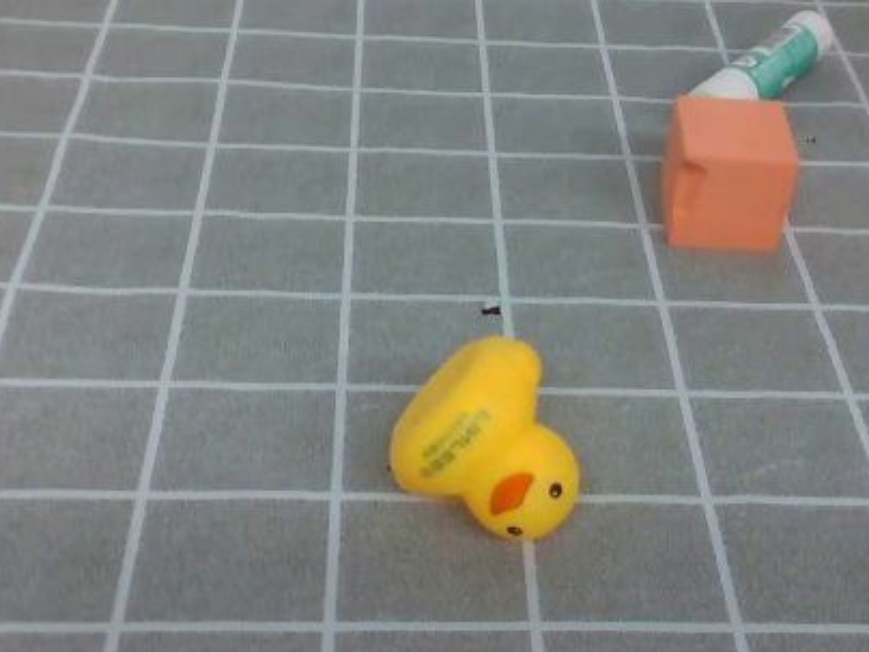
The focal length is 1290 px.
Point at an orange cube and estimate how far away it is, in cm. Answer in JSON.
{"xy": [730, 173], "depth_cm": 41.3}
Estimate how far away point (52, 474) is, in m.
0.344
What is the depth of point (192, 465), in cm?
34.8
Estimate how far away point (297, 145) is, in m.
0.465
